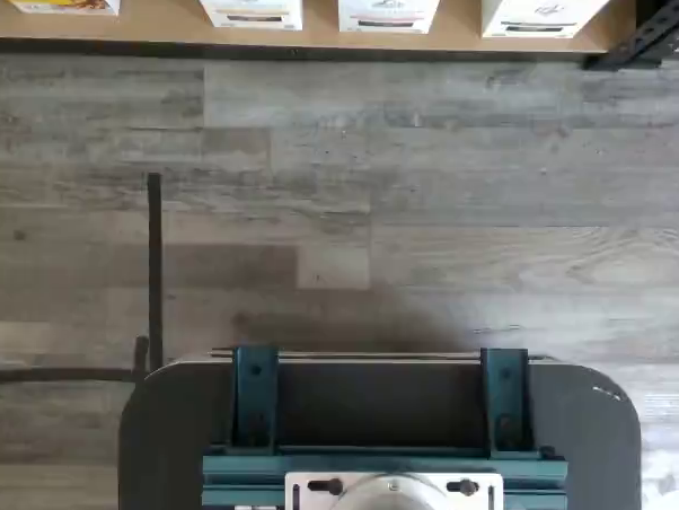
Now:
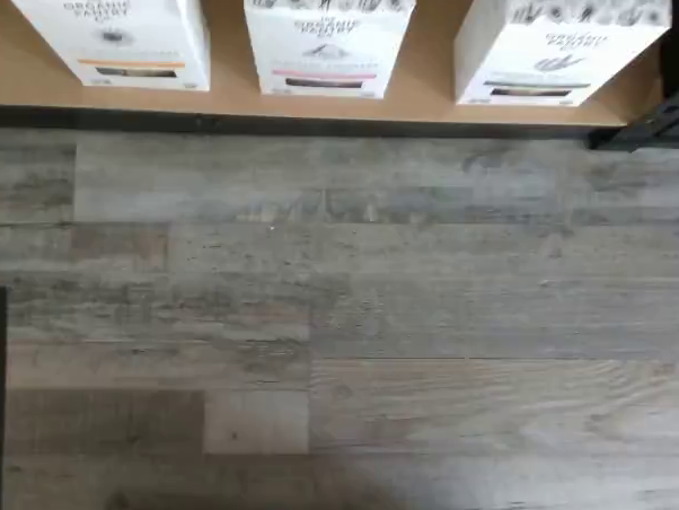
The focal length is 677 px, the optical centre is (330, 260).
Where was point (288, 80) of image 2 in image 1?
[360, 22]
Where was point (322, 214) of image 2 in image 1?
[380, 121]
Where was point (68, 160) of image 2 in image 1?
[199, 82]
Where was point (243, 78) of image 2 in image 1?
[326, 20]
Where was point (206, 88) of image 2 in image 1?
[300, 28]
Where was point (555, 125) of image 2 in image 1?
[554, 53]
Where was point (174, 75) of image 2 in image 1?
[280, 19]
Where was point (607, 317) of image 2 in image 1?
[589, 196]
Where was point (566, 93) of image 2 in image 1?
[560, 29]
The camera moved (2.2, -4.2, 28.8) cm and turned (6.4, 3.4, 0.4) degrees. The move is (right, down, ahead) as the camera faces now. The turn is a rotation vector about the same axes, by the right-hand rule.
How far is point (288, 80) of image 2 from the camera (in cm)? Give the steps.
In image 1: (360, 22)
Lens distortion: small
With the camera's turn undone = (360, 22) rotated by (-6.4, -3.4, -0.4) degrees = (318, 104)
Parallax in x = 318 - 288 = 30 px
Pixels from centre = 318 - 330 = -12 px
Depth = (focal length · move right - pixels from centre · move ahead) / parallax = (677 · 2.2 - (-12) · 28.8) / 30 = (1489.4 - (-345.6)) / 30 = 1835 / 30 = 61.2 cm
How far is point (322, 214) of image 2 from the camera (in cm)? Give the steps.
In image 1: (380, 121)
Lens distortion: small
With the camera's turn undone = (380, 121) rotated by (-6.4, -3.4, -0.4) degrees = (339, 198)
Parallax in x = 339 - 322 = 17 px
Pixels from centre = 339 - 330 = 9 px
Depth = (focal length · move right - pixels from centre · move ahead) / parallax = (677 · 2.2 - 9 · 28.8) / 17 = (1489.4 - 259.2) / 17 = 1230.2 / 17 = 72.4 cm
